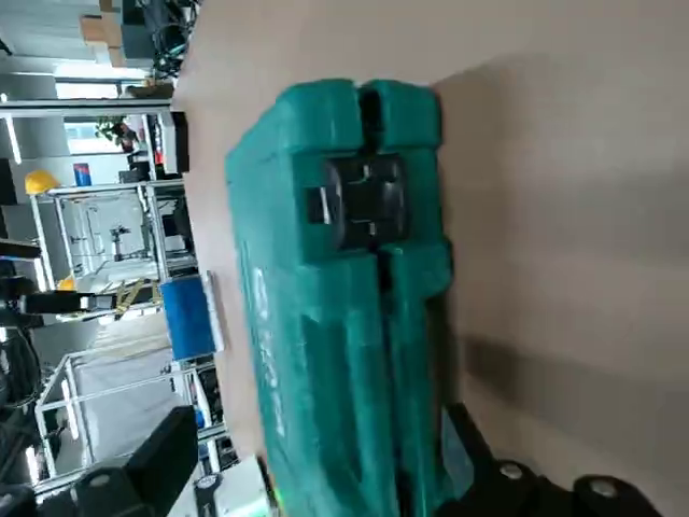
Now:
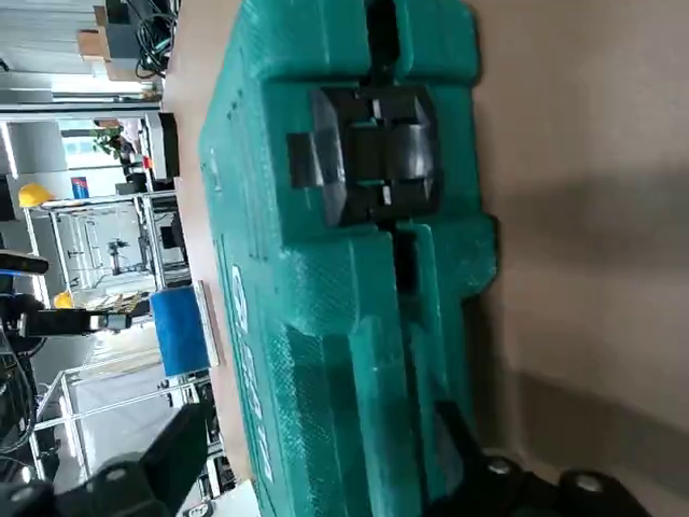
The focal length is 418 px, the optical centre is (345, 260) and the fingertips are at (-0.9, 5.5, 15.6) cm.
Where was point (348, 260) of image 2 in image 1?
[345, 272]
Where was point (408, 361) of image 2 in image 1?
[386, 340]
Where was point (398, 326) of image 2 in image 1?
[379, 317]
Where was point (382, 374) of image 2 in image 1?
[367, 348]
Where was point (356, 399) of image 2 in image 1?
[349, 366]
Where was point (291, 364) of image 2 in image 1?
[303, 342]
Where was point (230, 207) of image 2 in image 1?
[256, 222]
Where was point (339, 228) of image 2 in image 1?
[340, 251]
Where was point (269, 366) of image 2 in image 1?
[286, 344]
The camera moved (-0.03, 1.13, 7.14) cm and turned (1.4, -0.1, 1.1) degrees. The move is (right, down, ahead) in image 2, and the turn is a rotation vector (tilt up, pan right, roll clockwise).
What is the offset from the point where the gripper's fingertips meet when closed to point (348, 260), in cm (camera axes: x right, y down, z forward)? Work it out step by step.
Match in image 1: (345, 272)
Lens distortion: small
Corrected for the turn = (345, 272) rotated by (-1.4, 0.1, -1.1) degrees = (346, 282)
Shift in y = 282 - 260 = 22 px
Pixels from centre = 282 - 260 = 22 px
Depth = (focal length * move down - pixels from centre * move ahead) / shift = (418 * 1.13 - 22 * 7.14) / 22 = (472.34 - 157.08) / 22 = 315.26 / 22 = 14.3 cm
Right of the camera = (x - centre x) * depth / focal length = (348 - 345) * 14.3 / 418 = 0.1 cm
Down from the camera = (y - centre y) * depth / focal length = (260 - 260) * 14.3 / 418 = 0.0 cm
Offset = (right, down, depth) - fingertips = (0.1, 0.0, 14.3) - (-0.9, 5.5, 15.6) = (1.0, -5.5, -1.3) cm
Would the fingertips close on that exact spot? no
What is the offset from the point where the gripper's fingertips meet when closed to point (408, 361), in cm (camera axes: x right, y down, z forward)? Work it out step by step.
Match in image 1: (386, 340)
Lens distortion: small, but the point shifts too little to triangulate reliably
Depth by eye ≈ 15.9 cm
Right of the camera = (x - centre x) * depth / focal length = (408 - 345) * 15.9 / 418 = 2.4 cm
Down from the camera = (y - centre y) * depth / focal length = (361 - 260) * 15.9 / 418 = 3.8 cm
Offset = (right, down, depth) - fingertips = (2.4, 3.8, 15.9) - (-0.9, 5.5, 15.6) = (3.3, -1.7, 0.3) cm
Would the fingertips close on that exact spot? maybe
